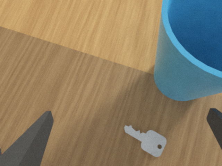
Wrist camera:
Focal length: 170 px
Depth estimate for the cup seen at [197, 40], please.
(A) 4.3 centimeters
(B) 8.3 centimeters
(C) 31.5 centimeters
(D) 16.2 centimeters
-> D
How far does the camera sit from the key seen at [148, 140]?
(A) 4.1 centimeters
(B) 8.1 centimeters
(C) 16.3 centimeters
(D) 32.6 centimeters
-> C
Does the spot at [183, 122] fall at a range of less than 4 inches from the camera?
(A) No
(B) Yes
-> A
